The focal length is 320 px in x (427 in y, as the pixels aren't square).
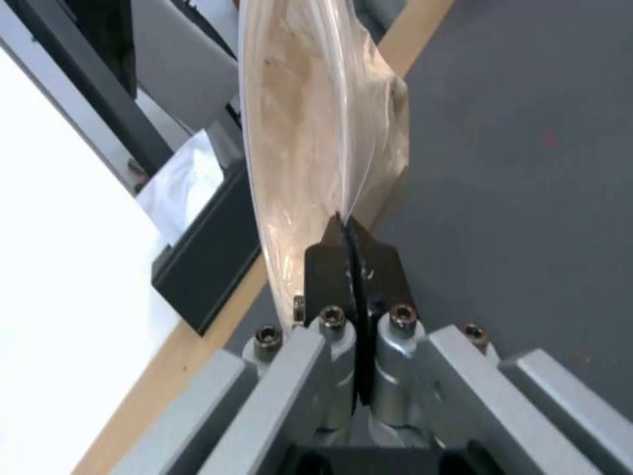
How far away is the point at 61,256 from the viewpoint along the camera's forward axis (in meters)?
0.523

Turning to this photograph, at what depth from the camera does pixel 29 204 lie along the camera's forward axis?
1.638 feet

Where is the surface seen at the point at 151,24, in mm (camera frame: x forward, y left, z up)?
(1390, 718, 699)

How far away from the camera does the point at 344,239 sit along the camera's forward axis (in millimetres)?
134

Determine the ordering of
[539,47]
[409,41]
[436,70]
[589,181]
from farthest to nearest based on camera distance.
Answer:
[409,41]
[436,70]
[539,47]
[589,181]

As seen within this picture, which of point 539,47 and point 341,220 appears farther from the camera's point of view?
point 539,47

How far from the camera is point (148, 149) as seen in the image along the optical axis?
71.1 cm

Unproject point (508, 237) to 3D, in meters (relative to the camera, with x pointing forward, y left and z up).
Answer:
(0.211, -0.127, 0.000)

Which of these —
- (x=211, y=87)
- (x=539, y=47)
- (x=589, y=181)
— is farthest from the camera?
(x=211, y=87)

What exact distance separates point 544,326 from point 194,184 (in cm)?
46.9

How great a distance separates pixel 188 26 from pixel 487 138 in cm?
148.8

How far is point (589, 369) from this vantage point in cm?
14.3

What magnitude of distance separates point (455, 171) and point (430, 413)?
0.237 metres

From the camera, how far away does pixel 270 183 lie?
20.5cm

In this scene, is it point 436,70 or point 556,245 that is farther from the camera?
point 436,70

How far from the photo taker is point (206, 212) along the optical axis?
468mm

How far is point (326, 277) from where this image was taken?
0.114 metres

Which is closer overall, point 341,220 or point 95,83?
point 341,220

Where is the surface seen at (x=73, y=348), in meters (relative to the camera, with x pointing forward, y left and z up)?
(0.539, 0.413, -0.141)

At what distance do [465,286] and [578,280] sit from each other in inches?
2.37

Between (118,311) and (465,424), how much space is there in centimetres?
63.2

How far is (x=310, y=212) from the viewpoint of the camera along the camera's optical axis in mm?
195

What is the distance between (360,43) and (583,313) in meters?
0.147
